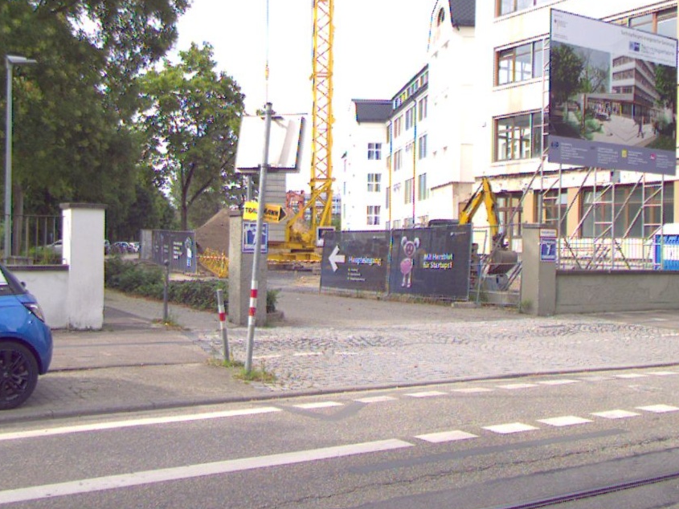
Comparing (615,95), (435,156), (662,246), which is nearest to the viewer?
(615,95)

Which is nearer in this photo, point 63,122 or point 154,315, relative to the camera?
point 154,315

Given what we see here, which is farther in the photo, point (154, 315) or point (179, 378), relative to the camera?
point (154, 315)

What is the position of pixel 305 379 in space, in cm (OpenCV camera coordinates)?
(-40, 135, 892)

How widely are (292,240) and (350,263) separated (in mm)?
18216

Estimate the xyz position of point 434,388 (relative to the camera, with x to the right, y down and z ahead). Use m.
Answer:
(1.00, 1.40, 8.76)

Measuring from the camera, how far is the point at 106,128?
20.0 meters

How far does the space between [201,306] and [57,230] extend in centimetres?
385

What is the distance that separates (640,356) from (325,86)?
32382 millimetres

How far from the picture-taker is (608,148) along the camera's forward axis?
20631 millimetres

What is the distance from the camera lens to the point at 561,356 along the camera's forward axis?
1206 centimetres

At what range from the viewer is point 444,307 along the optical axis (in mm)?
17540

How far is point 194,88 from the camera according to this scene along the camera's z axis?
4014 cm

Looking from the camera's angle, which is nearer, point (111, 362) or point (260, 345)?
point (111, 362)

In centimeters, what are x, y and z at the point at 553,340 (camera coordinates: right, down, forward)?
(354, 137, 1379)

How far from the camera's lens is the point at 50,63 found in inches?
648

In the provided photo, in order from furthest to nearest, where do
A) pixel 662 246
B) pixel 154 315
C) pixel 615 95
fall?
pixel 662 246 > pixel 615 95 > pixel 154 315

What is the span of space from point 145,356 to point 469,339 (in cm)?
585

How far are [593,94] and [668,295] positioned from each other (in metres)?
5.35

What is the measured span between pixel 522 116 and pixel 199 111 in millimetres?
20421

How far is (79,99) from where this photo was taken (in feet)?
57.8

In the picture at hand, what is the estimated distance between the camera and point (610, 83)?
20620 millimetres

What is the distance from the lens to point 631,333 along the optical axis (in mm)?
15024
